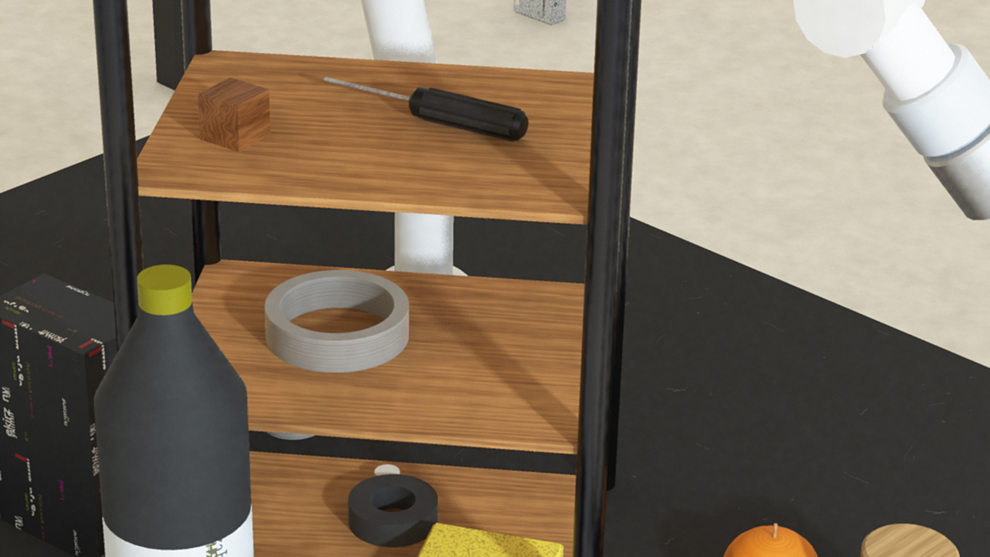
Can you tell me whether the bottle at (172, 434) or the surface at (296, 49) is closer to the camera? the bottle at (172, 434)
depth from camera for the block at (234, 114)
Report lengths in centimeters. 138 cm
What's the depth to the surface at (457, 177) in centimeters? 137 cm
Check which of the surface at (341, 478) and the surface at (786, 3) is farther from the camera. the surface at (786, 3)
How far does the block at (234, 114) sit from the bottle at (172, 434) in centimeters? 22 cm
How far off is the surface at (502, 481) from whoever took this picture in centimeters? 165 cm
Please report the distance between the lens and the surface at (386, 401). Report lengths in centimeters. 144 cm
The surface at (56, 498) — depth in centimeters? 156 cm
